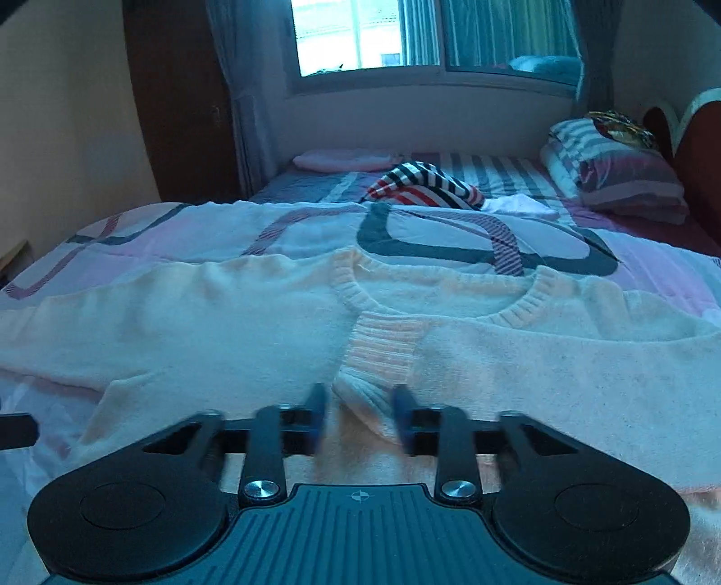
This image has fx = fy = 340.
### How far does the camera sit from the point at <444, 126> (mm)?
about 1518 mm

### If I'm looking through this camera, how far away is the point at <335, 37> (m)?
about 1.542 m

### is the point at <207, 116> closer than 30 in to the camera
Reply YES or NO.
NO

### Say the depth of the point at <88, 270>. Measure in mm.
about 316 mm

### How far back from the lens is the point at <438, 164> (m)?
about 1.424 m

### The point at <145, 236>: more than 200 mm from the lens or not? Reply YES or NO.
YES

